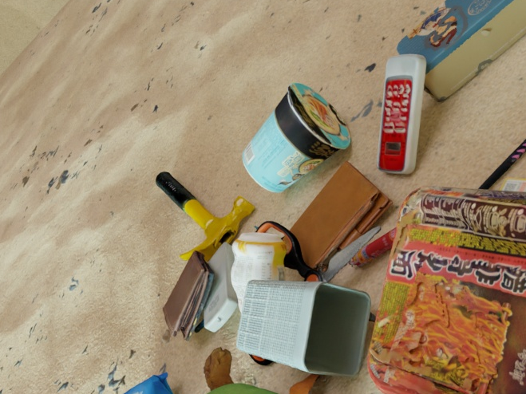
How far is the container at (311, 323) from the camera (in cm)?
76.9
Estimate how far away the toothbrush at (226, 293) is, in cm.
97.8
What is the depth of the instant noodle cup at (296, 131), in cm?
98.6
